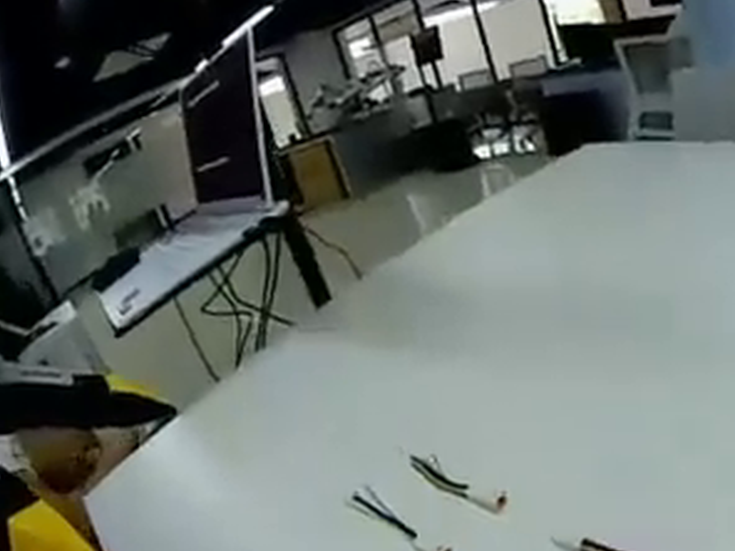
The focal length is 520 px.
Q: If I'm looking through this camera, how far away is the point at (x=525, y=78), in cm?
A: 469.7
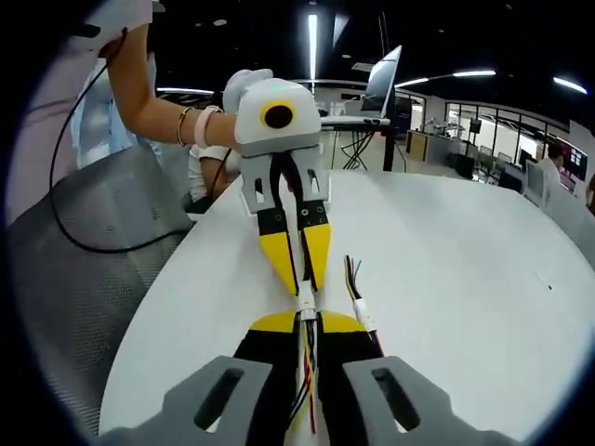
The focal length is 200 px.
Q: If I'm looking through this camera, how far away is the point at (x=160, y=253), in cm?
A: 22.4
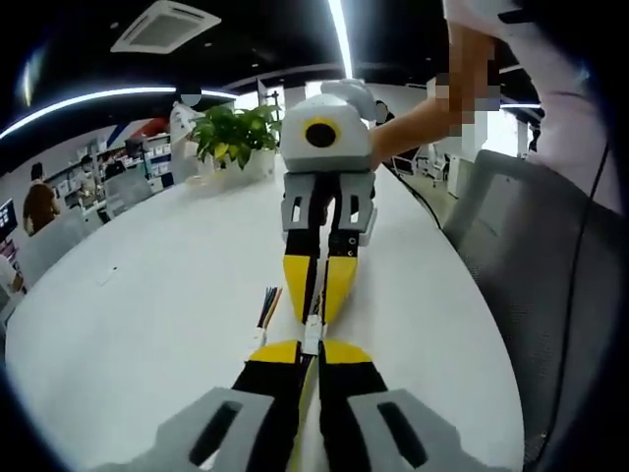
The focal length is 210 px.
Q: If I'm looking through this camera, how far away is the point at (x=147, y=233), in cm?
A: 39.6
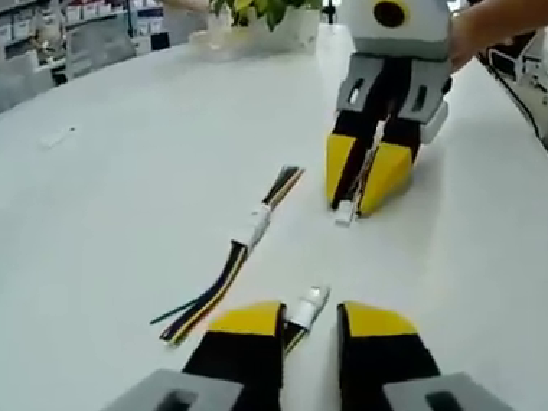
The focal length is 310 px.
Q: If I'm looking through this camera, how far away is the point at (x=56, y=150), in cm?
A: 31.8
